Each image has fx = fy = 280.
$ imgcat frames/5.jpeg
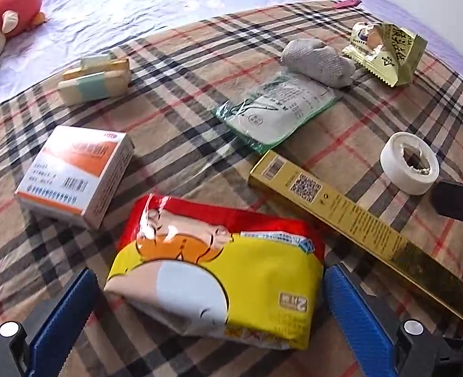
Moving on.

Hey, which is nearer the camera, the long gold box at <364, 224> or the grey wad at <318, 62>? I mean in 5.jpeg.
The long gold box
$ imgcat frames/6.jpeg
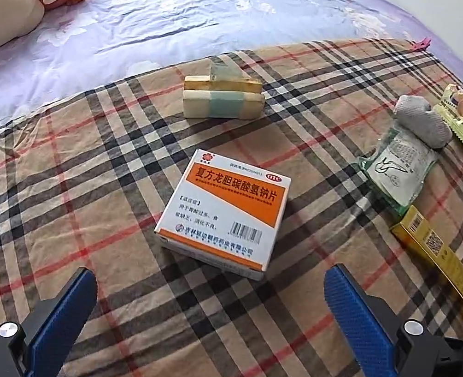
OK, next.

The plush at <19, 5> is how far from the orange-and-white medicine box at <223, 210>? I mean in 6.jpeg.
About 903 mm
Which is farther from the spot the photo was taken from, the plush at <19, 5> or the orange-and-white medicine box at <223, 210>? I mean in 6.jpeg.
The plush
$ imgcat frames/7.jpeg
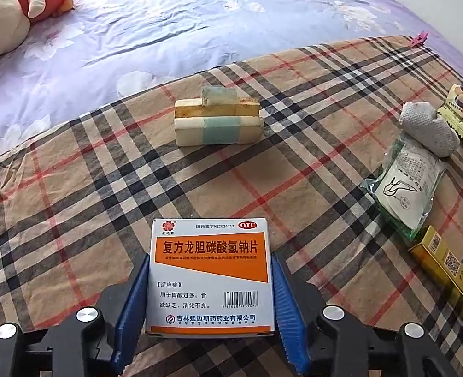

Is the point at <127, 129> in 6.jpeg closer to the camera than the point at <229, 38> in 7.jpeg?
Yes
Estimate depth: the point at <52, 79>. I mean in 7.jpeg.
About 530 mm
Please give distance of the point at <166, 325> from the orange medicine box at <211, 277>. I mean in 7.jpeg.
About 26 mm
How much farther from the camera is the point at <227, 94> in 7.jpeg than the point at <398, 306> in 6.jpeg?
34 mm
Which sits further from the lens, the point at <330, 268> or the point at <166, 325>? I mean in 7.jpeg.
The point at <330, 268>
